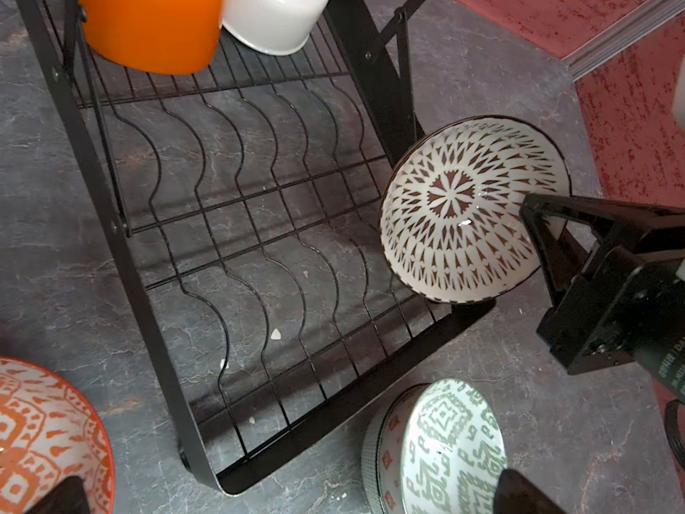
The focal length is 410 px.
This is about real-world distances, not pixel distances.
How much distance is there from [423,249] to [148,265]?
19.9cm

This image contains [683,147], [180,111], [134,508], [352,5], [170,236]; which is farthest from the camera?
[683,147]

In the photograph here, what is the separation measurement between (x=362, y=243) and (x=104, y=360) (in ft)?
0.796

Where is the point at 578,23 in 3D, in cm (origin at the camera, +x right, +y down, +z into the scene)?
(39.4, -37.1, 75.8)

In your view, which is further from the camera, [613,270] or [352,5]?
[352,5]

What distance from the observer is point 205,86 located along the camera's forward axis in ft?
1.141

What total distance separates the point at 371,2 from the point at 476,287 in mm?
395

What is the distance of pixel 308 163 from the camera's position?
0.390 meters

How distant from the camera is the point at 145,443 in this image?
0.823ft

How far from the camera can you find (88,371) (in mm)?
243

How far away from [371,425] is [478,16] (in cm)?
61.1

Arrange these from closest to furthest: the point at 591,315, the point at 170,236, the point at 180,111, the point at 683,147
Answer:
the point at 591,315
the point at 170,236
the point at 180,111
the point at 683,147

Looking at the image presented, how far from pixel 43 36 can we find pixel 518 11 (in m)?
0.718

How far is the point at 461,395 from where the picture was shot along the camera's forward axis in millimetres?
326

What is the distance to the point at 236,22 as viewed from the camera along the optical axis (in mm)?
338

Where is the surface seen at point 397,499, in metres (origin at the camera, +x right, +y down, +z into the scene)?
(0.032, 0.140, 0.257)

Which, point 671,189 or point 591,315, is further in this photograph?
point 671,189

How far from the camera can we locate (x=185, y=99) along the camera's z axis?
1.092 ft

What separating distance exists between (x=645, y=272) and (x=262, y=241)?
24.3 cm

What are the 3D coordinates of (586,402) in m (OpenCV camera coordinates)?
(0.294, 0.167, 0.543)

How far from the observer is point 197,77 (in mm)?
345

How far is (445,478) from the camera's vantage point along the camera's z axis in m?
0.331
